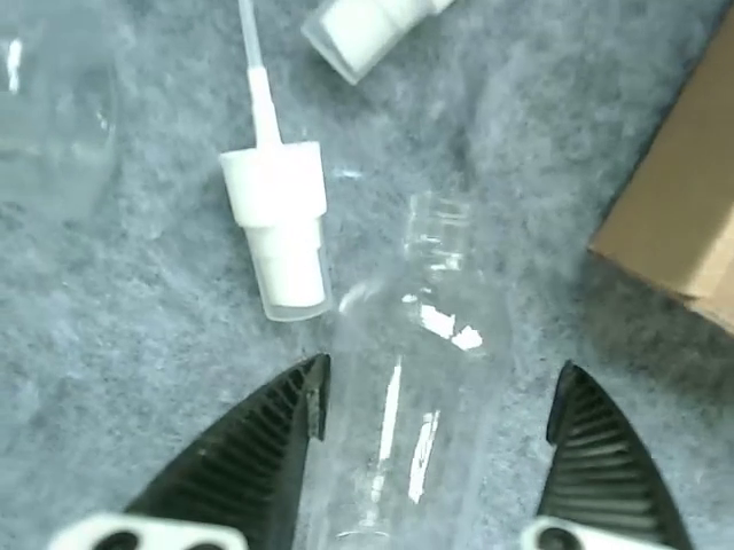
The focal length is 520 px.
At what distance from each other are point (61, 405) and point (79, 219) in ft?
0.177

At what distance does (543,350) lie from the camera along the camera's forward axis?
0.147m

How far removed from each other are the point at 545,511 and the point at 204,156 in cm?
10.8

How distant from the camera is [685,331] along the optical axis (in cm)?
14.7

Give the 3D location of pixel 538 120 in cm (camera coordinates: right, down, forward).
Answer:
(4.0, -3.9, 13.1)

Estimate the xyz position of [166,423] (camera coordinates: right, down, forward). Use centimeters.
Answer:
(-6.1, 4.2, 14.8)

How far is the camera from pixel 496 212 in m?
0.136

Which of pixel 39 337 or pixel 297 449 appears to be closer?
pixel 297 449

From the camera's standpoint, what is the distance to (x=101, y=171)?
130 mm

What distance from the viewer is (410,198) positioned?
0.441ft

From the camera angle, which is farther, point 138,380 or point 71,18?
point 138,380

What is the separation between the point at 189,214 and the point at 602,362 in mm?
121

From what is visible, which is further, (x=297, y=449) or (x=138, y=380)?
(x=138, y=380)

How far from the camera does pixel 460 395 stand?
0.149 meters

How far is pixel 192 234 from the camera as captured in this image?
0.443ft

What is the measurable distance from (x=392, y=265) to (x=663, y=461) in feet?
0.341

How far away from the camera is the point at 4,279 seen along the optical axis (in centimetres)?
13.7

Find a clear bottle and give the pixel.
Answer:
(401, 434)
